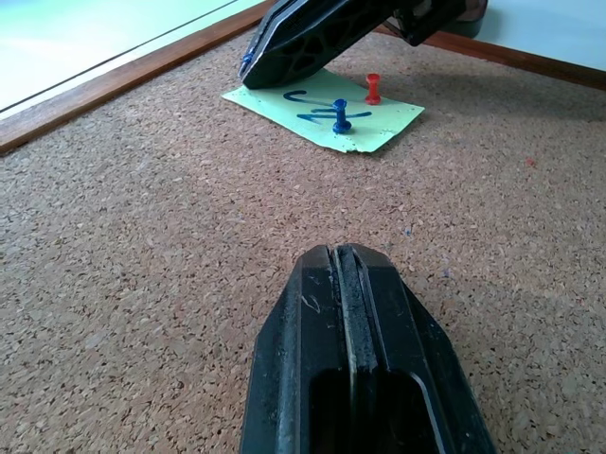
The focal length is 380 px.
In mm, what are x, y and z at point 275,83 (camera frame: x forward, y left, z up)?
(178, 13, 70)

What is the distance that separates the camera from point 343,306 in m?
0.072

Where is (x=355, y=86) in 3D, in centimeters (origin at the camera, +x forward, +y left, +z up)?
(18.2, -2.6, 7.0)

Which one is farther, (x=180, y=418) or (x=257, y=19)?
(x=257, y=19)

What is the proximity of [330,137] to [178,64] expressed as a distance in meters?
0.100

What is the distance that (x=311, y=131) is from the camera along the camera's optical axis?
0.156 m

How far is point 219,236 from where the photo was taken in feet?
0.387

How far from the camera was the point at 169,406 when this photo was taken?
0.085 metres

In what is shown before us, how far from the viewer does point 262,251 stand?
115 mm

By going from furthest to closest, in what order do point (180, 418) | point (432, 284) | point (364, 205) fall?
1. point (364, 205)
2. point (432, 284)
3. point (180, 418)

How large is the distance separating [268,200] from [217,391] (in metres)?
0.065

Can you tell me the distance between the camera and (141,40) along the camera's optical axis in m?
0.247

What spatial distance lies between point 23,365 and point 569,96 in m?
0.242

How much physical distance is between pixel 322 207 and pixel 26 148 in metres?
0.119

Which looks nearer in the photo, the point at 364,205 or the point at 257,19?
the point at 364,205

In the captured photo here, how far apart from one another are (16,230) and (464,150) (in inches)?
6.43

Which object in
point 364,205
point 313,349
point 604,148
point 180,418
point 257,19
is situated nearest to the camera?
point 313,349

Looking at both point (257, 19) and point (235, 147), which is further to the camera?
point (257, 19)

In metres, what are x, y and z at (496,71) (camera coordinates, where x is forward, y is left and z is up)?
(0.199, -0.105, 0.085)

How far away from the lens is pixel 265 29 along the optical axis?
0.570 ft

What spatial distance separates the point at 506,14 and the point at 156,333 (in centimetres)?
32.9

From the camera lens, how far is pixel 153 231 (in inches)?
4.68

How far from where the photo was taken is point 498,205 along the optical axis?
13.0cm
